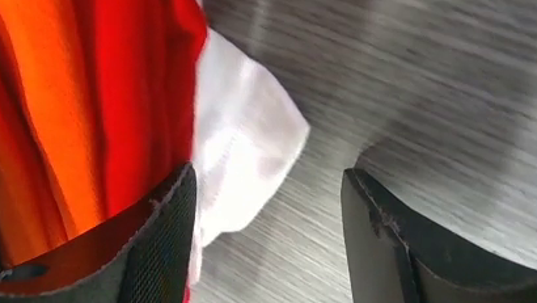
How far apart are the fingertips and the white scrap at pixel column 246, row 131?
19 mm

